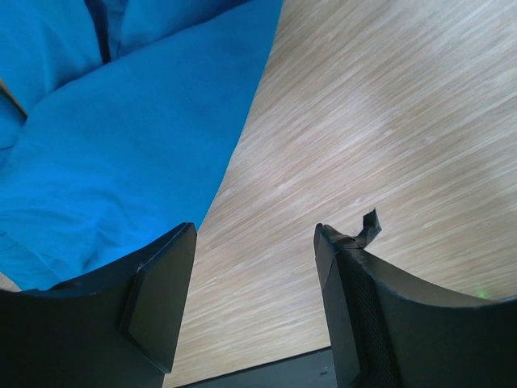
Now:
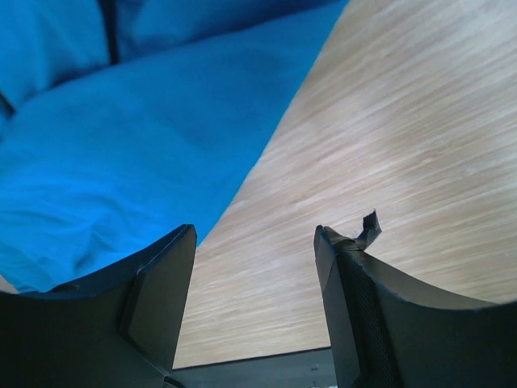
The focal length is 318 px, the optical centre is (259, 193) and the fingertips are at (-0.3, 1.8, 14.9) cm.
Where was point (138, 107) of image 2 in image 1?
[129, 101]
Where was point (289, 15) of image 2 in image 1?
[241, 7]
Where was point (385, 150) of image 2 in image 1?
[350, 126]
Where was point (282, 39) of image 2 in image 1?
[238, 27]
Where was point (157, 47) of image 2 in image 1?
[140, 45]
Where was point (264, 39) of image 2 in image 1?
[224, 28]
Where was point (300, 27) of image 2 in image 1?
[251, 16]
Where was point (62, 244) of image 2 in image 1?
[69, 242]
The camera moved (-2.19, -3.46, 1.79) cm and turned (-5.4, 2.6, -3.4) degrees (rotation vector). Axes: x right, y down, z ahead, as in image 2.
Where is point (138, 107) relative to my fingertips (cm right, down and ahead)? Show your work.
Match in image 1: (129, 101)
Lens distortion: small
With the camera's turn undone = (129, 101) rotated by (5.4, -2.6, 3.4) degrees = (114, 57)
Shift in y = 57 - 107 = -50 px
Pixels from centre = 57 - 193 = -136 px
Depth = (focal length * move down - pixels from centre * move ahead) / shift = (318 * (-3.46) - (-136) * 1.79) / (-50) = (-1100.28 - (-243.44)) / (-50) = -856.84 / (-50) = 17.1 cm
Right of the camera = (x - centre x) * depth / focal length = (138 - 259) * 17.1 / 318 = -6.5 cm
Down from the camera = (y - centre y) * depth / focal length = (107 - 193) * 17.1 / 318 = -4.6 cm
From the fingertips = (right, down, depth) - fingertips = (-6.5, -4.6, 17.1) - (-0.3, 1.8, 14.9) = (-6.2, -6.4, 2.2) cm
Between the fingers? no
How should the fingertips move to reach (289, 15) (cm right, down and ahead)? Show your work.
Match in image 1: (241, 7)
Lens distortion: small
With the camera's turn undone = (241, 7) rotated by (5.4, -2.6, 3.4) degrees = (238, -38)
Shift in y = -38 - 15 = -53 px
Pixels from centre = -38 - 193 = -231 px
Depth = (focal length * move down - pixels from centre * move ahead) / shift = (318 * (-3.46) - (-231) * 1.79) / (-53) = (-1100.28 - (-413.49)) / (-53) = -686.79 / (-53) = 13.0 cm
Right of the camera = (x - centre x) * depth / focal length = (289 - 259) * 13.0 / 318 = 1.2 cm
Down from the camera = (y - centre y) * depth / focal length = (15 - 193) * 13.0 / 318 = -7.3 cm
From the fingertips = (right, down, depth) - fingertips = (1.2, -7.3, 13.0) - (-0.3, 1.8, 14.9) = (1.5, -9.1, -1.9) cm
Between the fingers? no
